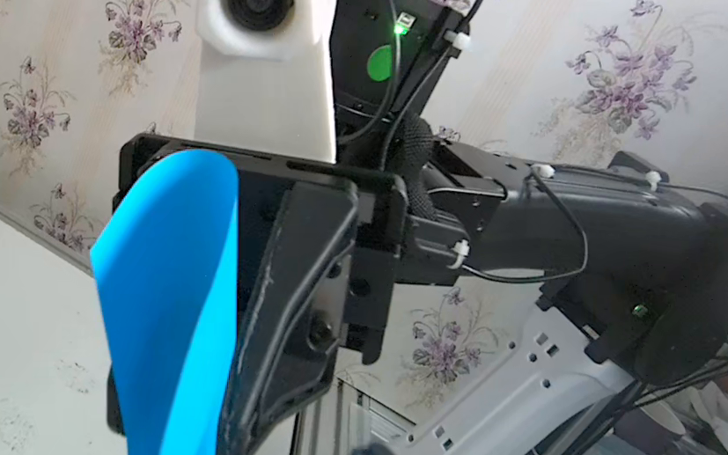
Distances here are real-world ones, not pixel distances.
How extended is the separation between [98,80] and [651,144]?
0.681 m

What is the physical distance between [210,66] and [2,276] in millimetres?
628

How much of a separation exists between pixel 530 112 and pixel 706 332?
0.362m

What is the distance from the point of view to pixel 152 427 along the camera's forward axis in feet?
0.344

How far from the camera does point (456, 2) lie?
0.747m

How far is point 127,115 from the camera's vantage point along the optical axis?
78.6 centimetres

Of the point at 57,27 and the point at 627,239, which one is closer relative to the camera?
the point at 627,239

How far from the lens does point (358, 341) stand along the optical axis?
8.97 inches

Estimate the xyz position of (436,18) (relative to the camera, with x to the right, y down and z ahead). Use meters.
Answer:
(0.028, -0.082, 0.261)

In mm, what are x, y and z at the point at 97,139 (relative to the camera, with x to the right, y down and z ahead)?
(-383, -115, 798)

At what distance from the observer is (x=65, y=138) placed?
2.617 ft

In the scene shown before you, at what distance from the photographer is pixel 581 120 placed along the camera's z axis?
2.607ft

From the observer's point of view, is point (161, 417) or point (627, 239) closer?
point (161, 417)

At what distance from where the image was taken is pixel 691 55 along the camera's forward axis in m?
0.767

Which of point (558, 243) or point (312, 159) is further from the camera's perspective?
point (558, 243)

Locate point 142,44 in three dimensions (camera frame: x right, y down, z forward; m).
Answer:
(-0.297, -0.233, 0.752)

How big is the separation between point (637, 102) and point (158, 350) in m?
0.766

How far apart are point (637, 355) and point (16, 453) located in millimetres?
506

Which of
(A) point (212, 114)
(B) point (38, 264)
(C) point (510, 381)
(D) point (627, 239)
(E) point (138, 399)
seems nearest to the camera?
(E) point (138, 399)

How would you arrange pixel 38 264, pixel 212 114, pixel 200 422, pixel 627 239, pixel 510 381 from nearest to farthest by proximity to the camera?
1. pixel 200 422
2. pixel 212 114
3. pixel 627 239
4. pixel 510 381
5. pixel 38 264

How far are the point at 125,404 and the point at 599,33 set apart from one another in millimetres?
757

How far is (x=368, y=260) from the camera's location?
0.211 m

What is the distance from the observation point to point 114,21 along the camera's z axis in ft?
2.425
